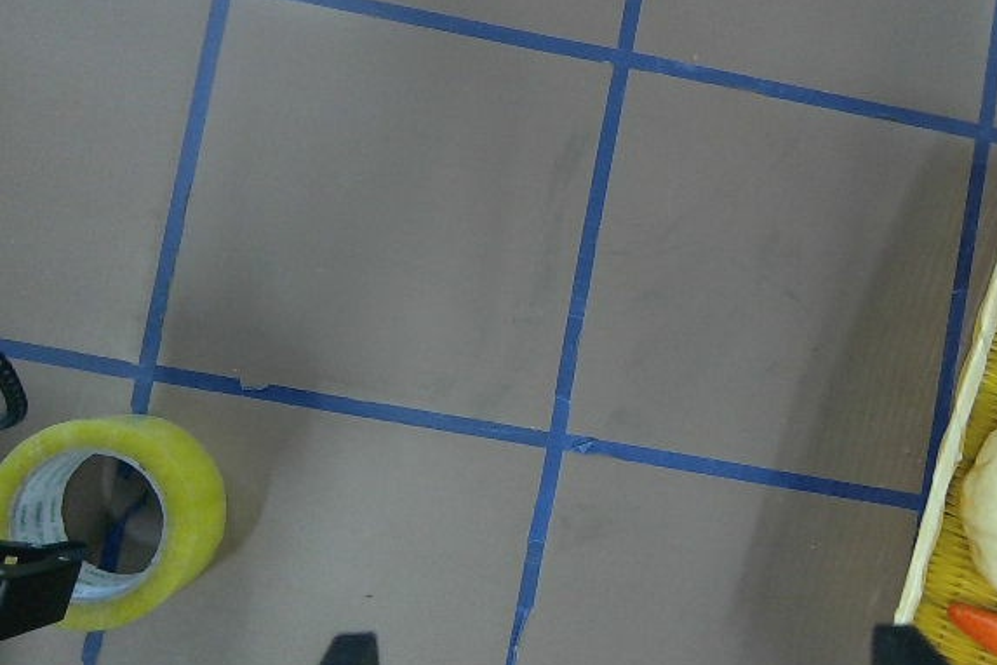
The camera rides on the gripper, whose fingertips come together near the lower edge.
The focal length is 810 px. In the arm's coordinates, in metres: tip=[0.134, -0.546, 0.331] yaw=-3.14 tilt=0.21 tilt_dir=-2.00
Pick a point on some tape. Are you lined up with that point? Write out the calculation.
Tape: at (110, 599)
Spot straight below the gripper: (539, 499)
Offset right in the image ≈ -0.231 m
Offset up in the image ≈ -0.043 m
Image right, in the arm's axes = (cos(yaw), sin(yaw)) = (cos(-3.14), sin(-3.14)) = (-1.000, -0.002)
Image up, in the arm's axes = (-sin(yaw), cos(yaw)) = (0.002, -1.000)
Move = offset right × image right + offset up × image up = -0.231 × (-1.000, -0.002) + (-0.043) × (0.002, -1.000) = (0.231, 0.043) m
Goal = tip + move = (0.134, -0.546) + (0.231, 0.043) = (0.365, -0.503) m
Distance to move = √(0.231² + 0.043²) = 0.235 m
Lined up (within 0.02 m)? 0.235 ≥ 0.02, so no
